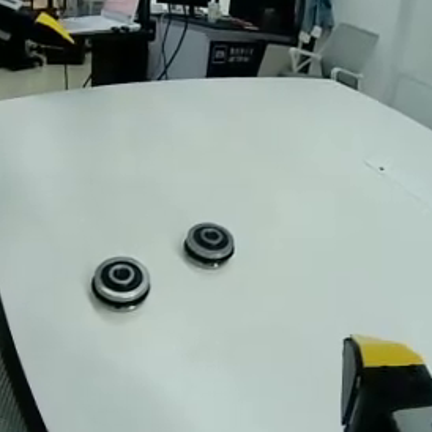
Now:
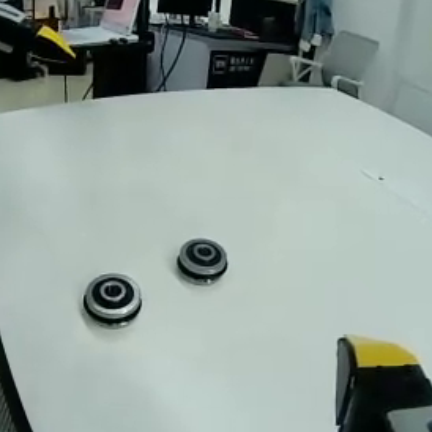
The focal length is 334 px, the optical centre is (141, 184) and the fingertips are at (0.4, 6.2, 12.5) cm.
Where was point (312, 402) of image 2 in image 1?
[317, 395]
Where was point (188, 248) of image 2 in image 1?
[195, 232]
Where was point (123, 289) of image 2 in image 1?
[132, 272]
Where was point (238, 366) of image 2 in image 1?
[246, 351]
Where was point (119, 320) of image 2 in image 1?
[127, 304]
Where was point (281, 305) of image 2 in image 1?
[286, 291]
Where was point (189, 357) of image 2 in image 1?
[198, 341]
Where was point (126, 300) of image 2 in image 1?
[135, 283]
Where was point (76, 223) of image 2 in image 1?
[81, 207]
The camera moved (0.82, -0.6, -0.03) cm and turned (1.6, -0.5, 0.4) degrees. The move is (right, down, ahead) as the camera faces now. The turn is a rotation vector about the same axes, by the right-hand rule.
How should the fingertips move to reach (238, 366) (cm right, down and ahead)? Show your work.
Match in image 1: (246, 351)
Lens distortion: large, but it has little effect on this depth
Corrected for the turn = (246, 351) rotated by (-1.6, 0.5, -0.4) degrees = (252, 363)
Shift in x = 252 - 238 = 14 px
Pixels from centre = 252 - 141 = 111 px
Depth = (focal length × move right - pixels from centre × move ahead) / shift = (334 × 0.82 - 111 × (-0.03)) / 14 = (273.88 - (-3.33)) / 14 = 277.21 / 14 = 19.8 cm
Right of the camera ≈ 6.7 cm
Down from the camera ≈ 12.5 cm
From the fingertips = (right, down, depth) - fingertips = (6.7, 12.5, 19.8) - (0.4, 6.2, 12.5) = (6.3, 6.3, 7.3) cm
Is that point where the fingertips would close? no
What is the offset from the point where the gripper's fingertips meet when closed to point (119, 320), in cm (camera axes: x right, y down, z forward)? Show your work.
Match in image 1: (127, 304)
Lens distortion: small
Corrected for the turn = (127, 304) rotated by (-1.6, 0.5, -0.4) degrees = (131, 315)
Shift in x = 131 - 119 = 12 px
Pixels from centre = 131 - 141 = -10 px
Depth = (focal length × move right - pixels from centre × move ahead) / shift = (334 × 0.82 - (-10) × (-0.03)) / 12 = (273.88 - 0.3) / 12 = 273.58 / 12 = 22.8 cm
Right of the camera ≈ -1.6 cm
Down from the camera ≈ 9.9 cm
From the fingertips = (right, down, depth) - fingertips = (-1.6, 9.9, 22.8) - (0.4, 6.2, 12.5) = (-2.0, 3.7, 10.3) cm
Is that point where the fingertips would close? no
